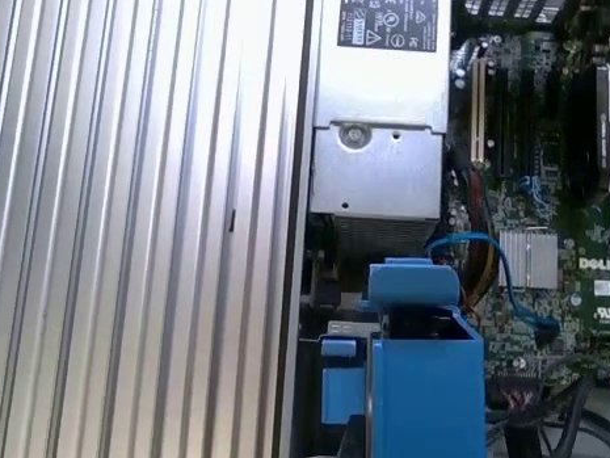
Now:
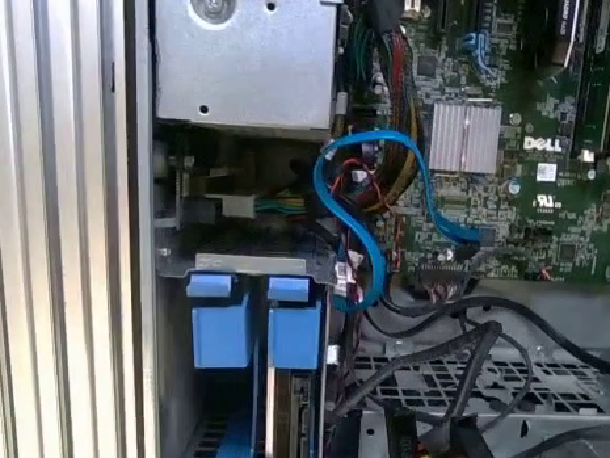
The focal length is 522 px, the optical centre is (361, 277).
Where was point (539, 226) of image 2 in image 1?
[603, 335]
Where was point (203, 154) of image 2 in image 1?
[329, 253]
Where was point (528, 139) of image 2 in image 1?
[582, 260]
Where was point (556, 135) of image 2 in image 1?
[607, 256]
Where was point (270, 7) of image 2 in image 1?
[396, 137]
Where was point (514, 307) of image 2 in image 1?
[590, 417]
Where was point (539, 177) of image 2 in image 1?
[597, 292]
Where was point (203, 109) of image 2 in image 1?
[345, 205]
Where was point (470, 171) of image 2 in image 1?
[535, 287]
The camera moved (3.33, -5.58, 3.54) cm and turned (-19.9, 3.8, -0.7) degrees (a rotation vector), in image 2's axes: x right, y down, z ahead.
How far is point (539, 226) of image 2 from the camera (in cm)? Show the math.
Match in image 1: (603, 335)
Lens distortion: small
Corrected for the turn = (603, 335) rotated by (19.9, -3.8, 0.7) degrees = (567, 155)
Shift in y = 155 - 226 = -71 px
Pixels from centre = 155 - 277 = -122 px
Depth = (focal length * move down - pixels from centre * move ahead) / shift = (522 * (-5.58) - (-122) * 3.54) / (-71) = (-2912.76 - (-431.88)) / (-71) = -2480.88 / (-71) = 34.9 cm
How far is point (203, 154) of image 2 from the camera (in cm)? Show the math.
Match in image 1: (329, 253)
Lens distortion: small
Corrected for the turn = (329, 253) rotated by (19.9, -3.8, 0.7) degrees = (291, 59)
Shift in y = 59 - 154 = -95 px
Pixels from centre = 59 - 277 = -218 px
Depth = (focal length * move down - pixels from centre * move ahead) / shift = (522 * (-5.58) - (-218) * 3.54) / (-95) = (-2912.76 - (-771.72)) / (-95) = -2141.04 / (-95) = 22.5 cm
